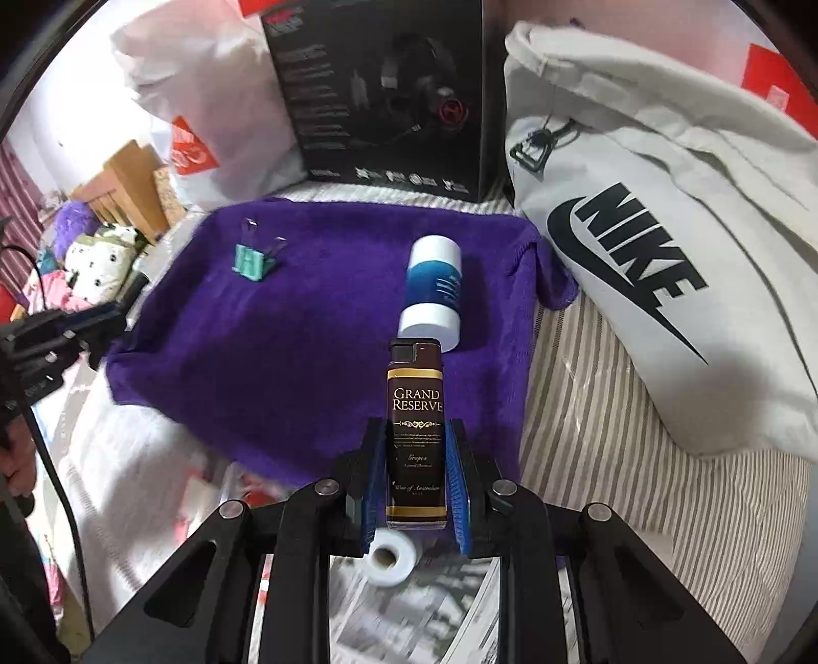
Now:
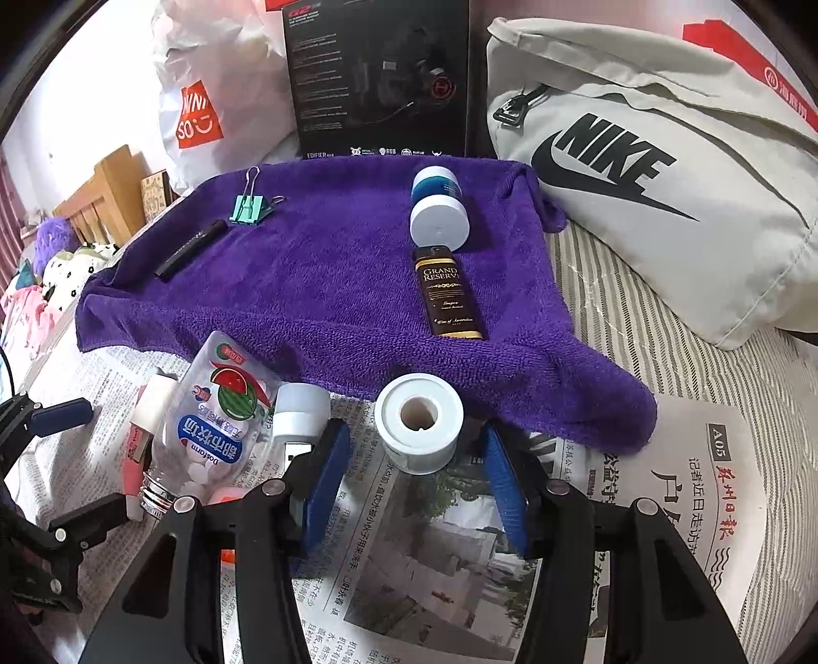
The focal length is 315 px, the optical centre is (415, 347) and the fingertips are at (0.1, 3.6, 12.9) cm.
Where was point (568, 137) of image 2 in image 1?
[592, 208]
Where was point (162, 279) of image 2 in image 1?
[178, 338]
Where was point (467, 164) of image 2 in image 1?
[477, 219]
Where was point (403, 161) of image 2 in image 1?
[407, 212]
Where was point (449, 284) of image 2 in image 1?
[421, 423]
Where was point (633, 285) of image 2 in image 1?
[627, 385]
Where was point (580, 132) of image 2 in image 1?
[606, 207]
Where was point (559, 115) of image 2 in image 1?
[585, 172]
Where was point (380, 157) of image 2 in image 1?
[384, 200]
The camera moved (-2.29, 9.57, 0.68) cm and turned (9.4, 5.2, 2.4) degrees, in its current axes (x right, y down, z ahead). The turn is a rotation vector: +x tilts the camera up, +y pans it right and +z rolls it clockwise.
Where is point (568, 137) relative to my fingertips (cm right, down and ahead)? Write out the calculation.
In image 1: (592, 208)
Lens distortion: too large to triangulate
Depth by eye ≈ 17.9 cm
Right of the camera ≈ 11.7 cm
Down from the camera ≈ -16.0 cm
From the fingertips = (right, down, depth) − fingertips = (11.7, -16.0, 17.9) − (0.1, 3.6, 12.9) = (11.6, -19.6, 5.0) cm
Between the fingers? no
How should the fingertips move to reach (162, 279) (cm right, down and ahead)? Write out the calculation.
In image 1: (178, 338)
Lens distortion: too large to triangulate
Depth by eye ≈ 19.1 cm
Right of the camera ≈ -20.7 cm
Down from the camera ≈ -5.6 cm
From the fingertips = (right, down, depth) − fingertips = (-20.7, -5.6, 19.1) − (0.1, 3.6, 12.9) = (-20.8, -9.2, 6.2) cm
Between the fingers? no
